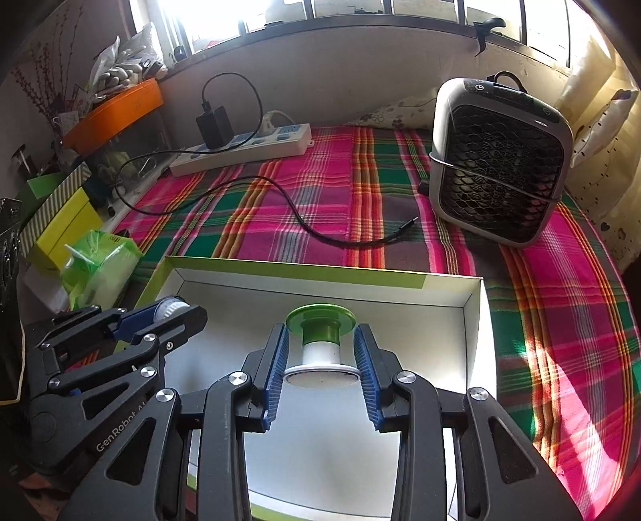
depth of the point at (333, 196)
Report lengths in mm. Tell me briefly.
Approximately 251 millimeters.
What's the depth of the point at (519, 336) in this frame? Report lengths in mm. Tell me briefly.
Somewhere near 129 millimeters.
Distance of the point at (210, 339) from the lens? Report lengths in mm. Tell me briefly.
Roughly 166 millimeters from the viewpoint.
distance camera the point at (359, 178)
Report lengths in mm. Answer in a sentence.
Its depth is about 269 millimeters.
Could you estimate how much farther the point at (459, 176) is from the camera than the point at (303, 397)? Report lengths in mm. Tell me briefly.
Close to 25 millimeters.
